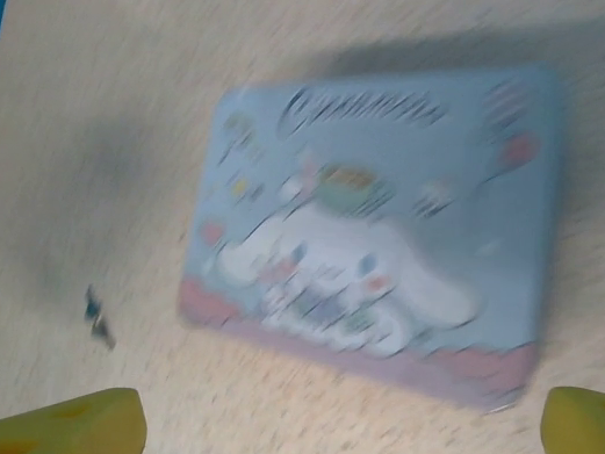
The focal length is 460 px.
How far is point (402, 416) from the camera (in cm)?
24.9
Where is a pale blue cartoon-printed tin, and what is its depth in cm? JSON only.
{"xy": [373, 225], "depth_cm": 19.1}
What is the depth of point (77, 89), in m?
0.458
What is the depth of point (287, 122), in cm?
22.1
